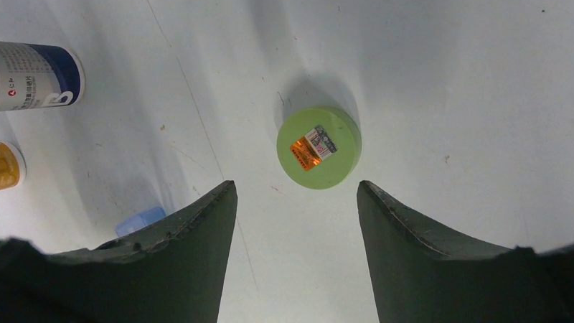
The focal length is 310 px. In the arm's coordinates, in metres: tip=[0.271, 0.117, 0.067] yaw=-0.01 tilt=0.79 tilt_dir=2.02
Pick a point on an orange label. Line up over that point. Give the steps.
Orange label: pixel (5, 165)
Where the gripper would land: (321, 170)
Error right in the picture: about -0.336 m
Error up in the picture: about -0.029 m
Picture right, in the arm's axes = (cos(yaw), sin(yaw)) = (cos(-0.01), sin(-0.01)) = (1.000, -0.010)
Picture up, in the arm's axes = (-sin(yaw), cos(yaw)) = (0.010, 1.000)
Move = error right * picture right + error up * picture up = -0.336 * (1.000, -0.010) + (-0.029) * (0.010, 1.000) = (-0.336, -0.026) m
Target = tip + move = (0.271, 0.117) + (-0.336, -0.026) = (-0.065, 0.091) m
Distance to move = sqrt((-0.336)^2 + (-0.026)^2) = 0.337 m
Lined up before the move (within 0.02 m)? 0.337 >= 0.02, so no
